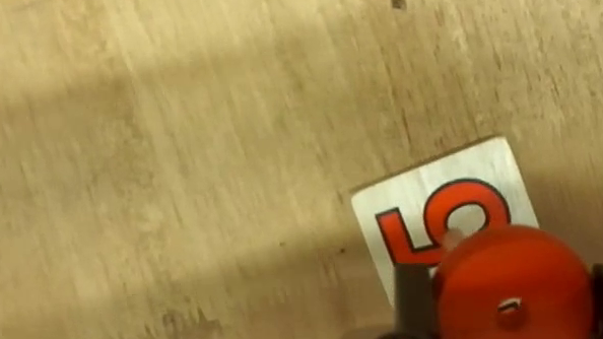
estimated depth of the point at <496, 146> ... 23.9 cm
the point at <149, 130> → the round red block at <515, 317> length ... 14.1 cm
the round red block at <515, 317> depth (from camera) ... 15.7 cm
